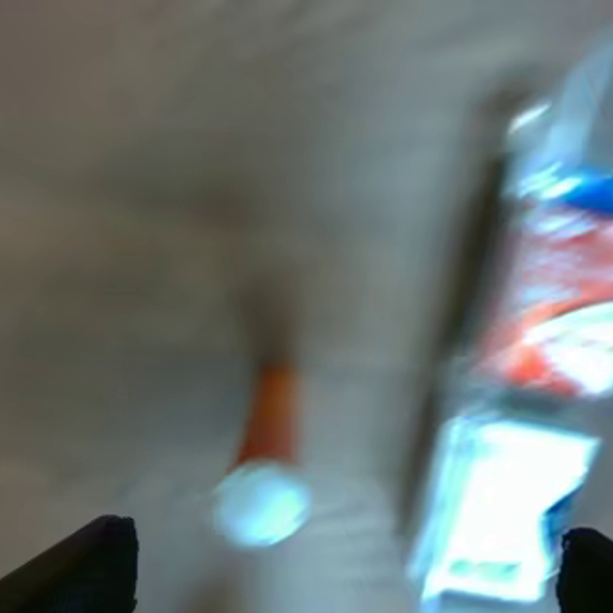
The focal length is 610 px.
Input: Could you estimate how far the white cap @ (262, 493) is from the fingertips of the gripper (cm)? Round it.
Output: 13 centimeters
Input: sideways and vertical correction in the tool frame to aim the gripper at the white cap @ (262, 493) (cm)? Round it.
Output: 3 centimeters to the left; 8 centimeters down
